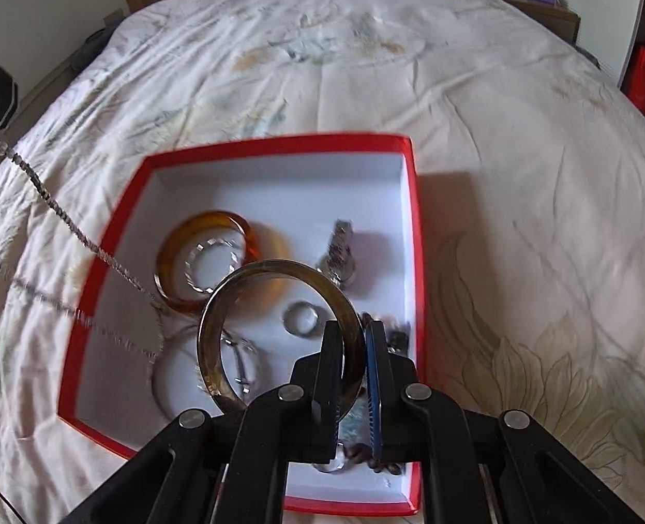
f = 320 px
camera range to the spot at pixel [274, 199]:
22.1 cm
the spot at pixel [567, 203] depth estimate:
16.4 cm
lens-to-spot at pixel [521, 62] distance:
27.4 cm
